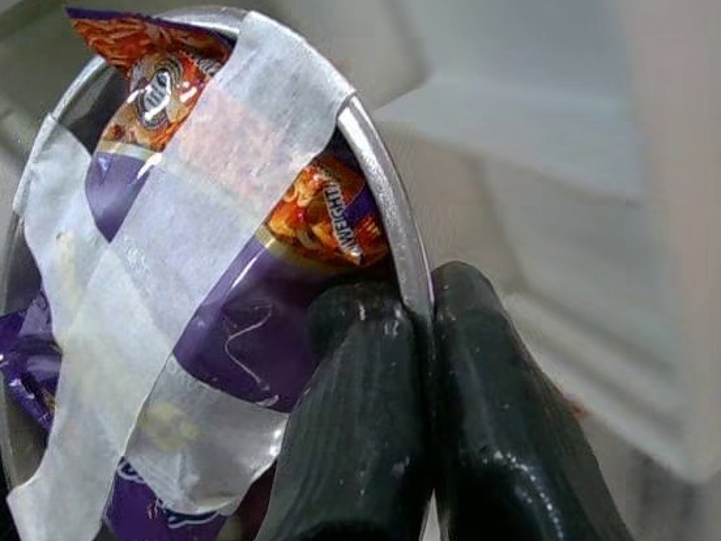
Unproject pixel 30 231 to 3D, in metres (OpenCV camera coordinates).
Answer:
(-0.103, -0.012, 0.165)

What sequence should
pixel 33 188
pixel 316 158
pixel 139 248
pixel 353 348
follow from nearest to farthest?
1. pixel 353 348
2. pixel 316 158
3. pixel 139 248
4. pixel 33 188

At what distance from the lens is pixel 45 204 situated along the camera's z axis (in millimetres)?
164

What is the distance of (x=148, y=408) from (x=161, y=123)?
0.066 metres

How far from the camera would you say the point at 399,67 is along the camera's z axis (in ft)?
1.600

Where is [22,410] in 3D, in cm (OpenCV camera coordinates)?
(-11.2, 4.7, 17.8)

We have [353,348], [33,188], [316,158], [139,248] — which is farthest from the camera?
[33,188]

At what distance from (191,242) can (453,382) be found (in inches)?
2.78

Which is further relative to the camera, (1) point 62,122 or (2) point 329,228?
(1) point 62,122

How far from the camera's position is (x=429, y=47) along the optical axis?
48.0cm

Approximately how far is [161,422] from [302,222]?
0.206ft

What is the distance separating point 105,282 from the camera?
5.30 inches

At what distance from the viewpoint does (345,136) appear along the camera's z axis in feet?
0.287

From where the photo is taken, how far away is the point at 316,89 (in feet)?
0.301

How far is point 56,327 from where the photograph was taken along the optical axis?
6.06 inches

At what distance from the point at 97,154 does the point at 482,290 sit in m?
0.112

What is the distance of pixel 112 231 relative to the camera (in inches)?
5.29

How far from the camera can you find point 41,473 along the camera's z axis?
16.9cm

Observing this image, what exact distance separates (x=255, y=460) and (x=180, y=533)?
0.033 m

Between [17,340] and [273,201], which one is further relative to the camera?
[17,340]

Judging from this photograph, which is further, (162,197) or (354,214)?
(162,197)

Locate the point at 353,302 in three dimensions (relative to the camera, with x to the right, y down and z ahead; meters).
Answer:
(-0.001, 0.005, 0.084)

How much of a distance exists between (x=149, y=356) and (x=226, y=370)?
0.070 feet
